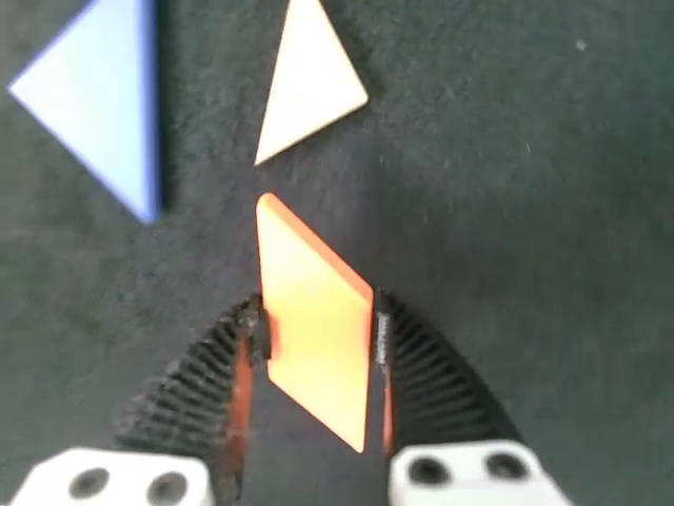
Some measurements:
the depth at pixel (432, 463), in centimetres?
7.8 centimetres.

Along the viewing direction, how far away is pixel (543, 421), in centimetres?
18.5 centimetres.

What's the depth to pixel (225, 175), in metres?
0.143 metres.

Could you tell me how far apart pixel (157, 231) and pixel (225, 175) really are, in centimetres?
2.9 centimetres.

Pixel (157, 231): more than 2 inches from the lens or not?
Yes.

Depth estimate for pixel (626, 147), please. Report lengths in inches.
5.6 inches.

